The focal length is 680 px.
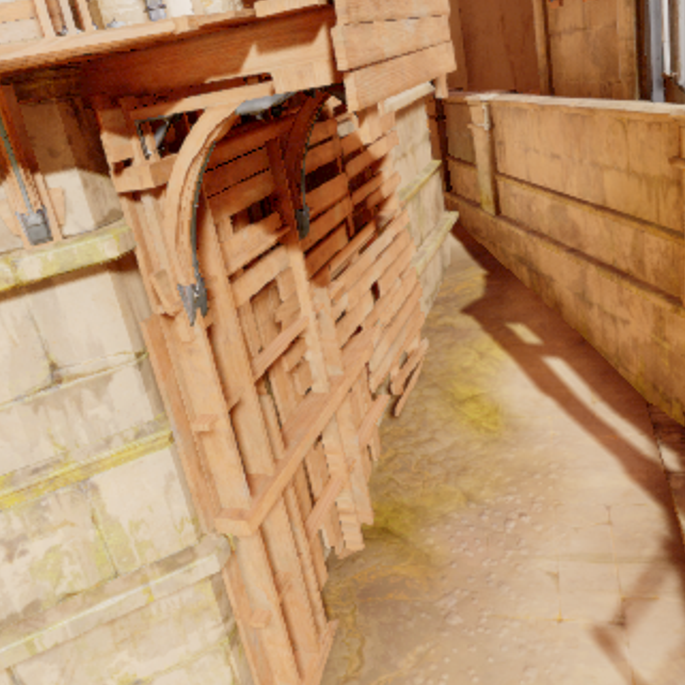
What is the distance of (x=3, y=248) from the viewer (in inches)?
145

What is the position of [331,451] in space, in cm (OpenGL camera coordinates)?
(-10, -95, -621)

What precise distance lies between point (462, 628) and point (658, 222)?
4235 mm

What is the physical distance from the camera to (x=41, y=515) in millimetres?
4136

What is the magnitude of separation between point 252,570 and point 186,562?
0.56 metres

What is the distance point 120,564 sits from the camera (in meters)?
4.45

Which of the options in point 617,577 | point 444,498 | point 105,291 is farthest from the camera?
point 444,498

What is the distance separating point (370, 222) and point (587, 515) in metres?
3.58

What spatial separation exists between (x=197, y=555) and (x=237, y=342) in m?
1.41

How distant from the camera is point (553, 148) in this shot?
8.48 metres

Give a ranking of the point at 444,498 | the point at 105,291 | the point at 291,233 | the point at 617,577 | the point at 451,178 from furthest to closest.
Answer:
1. the point at 451,178
2. the point at 444,498
3. the point at 617,577
4. the point at 291,233
5. the point at 105,291

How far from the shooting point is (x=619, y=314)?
312 inches

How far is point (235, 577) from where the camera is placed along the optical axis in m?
4.87

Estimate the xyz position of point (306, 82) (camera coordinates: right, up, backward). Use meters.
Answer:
(-0.17, 1.21, -3.08)

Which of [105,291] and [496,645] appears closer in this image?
[105,291]

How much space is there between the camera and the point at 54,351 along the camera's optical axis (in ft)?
13.0

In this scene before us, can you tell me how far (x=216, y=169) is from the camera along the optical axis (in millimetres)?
4482

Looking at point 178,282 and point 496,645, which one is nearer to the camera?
point 178,282

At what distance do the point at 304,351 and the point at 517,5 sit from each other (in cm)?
1339

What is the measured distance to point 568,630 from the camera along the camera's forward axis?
5.48 m

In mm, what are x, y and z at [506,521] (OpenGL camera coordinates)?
(1540, -1662, -6603)

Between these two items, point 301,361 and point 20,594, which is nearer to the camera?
point 20,594

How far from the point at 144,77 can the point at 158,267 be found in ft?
3.54
